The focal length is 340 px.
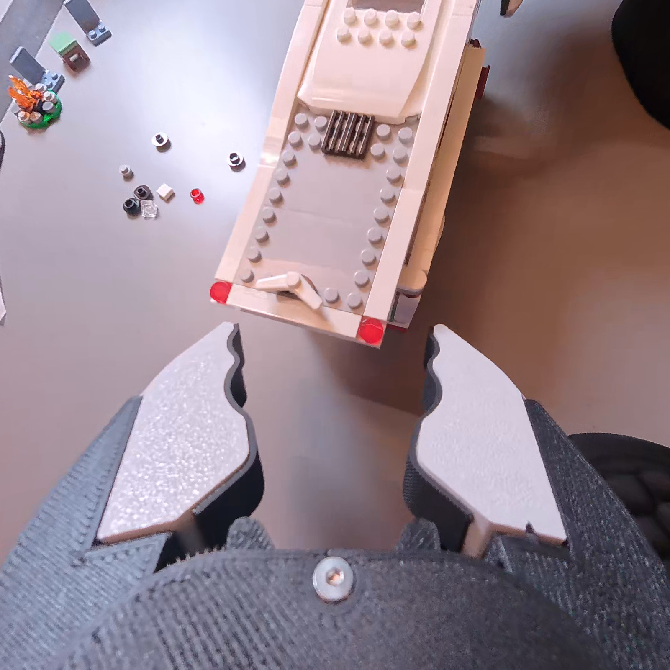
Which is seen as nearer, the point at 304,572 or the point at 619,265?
the point at 304,572

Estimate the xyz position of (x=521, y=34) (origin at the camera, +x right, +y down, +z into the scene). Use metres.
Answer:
(0.125, -0.200, 0.234)

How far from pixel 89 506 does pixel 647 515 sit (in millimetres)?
195

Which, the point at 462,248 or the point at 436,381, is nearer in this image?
the point at 436,381

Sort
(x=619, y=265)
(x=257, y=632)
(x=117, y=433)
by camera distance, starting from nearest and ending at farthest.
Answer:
1. (x=257, y=632)
2. (x=117, y=433)
3. (x=619, y=265)

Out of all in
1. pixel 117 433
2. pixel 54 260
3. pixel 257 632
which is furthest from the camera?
pixel 54 260

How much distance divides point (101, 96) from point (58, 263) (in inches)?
5.23

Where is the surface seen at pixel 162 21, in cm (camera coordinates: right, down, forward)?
(-13.2, -23.8, 26.9)

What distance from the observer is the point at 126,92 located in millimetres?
253

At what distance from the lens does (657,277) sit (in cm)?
18.2

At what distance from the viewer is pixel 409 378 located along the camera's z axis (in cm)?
18.0

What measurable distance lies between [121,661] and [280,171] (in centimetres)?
13.1

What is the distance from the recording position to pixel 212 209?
0.220m

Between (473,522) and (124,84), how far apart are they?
1.121 ft

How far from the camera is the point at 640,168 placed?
0.200 m

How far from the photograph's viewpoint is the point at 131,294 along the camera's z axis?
0.684 feet

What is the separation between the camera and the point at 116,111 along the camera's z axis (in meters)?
0.249

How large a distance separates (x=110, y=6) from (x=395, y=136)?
1.032ft

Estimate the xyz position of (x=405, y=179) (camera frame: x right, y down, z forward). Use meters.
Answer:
(0.024, -0.053, 0.119)

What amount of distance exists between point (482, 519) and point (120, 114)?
0.322 metres

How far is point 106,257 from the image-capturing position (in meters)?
0.217

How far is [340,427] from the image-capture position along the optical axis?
176mm
